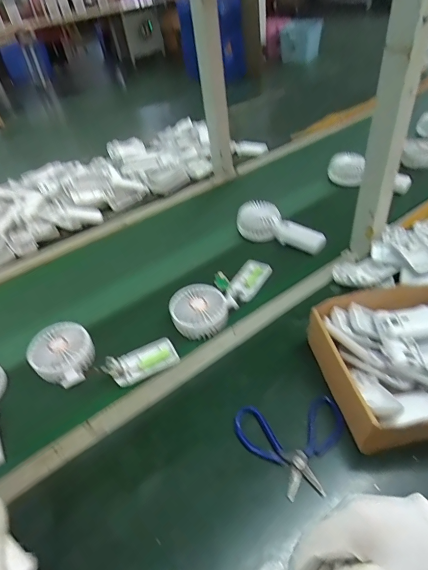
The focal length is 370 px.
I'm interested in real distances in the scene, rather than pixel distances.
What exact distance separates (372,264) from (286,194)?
0.55 metres

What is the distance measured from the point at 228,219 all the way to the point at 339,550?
2.003ft

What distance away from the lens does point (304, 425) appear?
18.36 inches

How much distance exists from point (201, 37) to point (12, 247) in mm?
578

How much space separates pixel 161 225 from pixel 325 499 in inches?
21.57

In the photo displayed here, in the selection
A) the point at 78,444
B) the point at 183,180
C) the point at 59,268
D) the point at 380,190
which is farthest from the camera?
the point at 183,180

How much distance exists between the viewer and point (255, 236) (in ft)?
2.51

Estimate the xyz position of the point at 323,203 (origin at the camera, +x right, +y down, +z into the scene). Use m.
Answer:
(0.304, -0.225, 1.035)

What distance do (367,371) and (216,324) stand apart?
0.22m

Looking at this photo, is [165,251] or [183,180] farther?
[183,180]

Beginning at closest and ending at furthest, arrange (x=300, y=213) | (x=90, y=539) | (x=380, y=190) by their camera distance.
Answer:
(x=90, y=539) < (x=380, y=190) < (x=300, y=213)

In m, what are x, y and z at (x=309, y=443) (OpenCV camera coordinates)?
(0.115, 0.191, 0.449)

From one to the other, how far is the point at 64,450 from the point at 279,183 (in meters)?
0.89

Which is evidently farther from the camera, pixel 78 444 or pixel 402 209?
pixel 402 209

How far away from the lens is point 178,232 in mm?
769

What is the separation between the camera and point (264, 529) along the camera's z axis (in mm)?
395

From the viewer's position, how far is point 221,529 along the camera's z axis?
15.67 inches

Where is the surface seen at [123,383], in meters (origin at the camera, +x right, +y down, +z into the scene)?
(-0.130, 0.142, 0.537)

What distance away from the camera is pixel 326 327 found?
1.604 feet

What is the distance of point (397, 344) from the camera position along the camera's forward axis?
1.579 feet

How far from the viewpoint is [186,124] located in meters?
1.19

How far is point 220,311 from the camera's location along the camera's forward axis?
588mm

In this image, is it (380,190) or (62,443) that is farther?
(380,190)
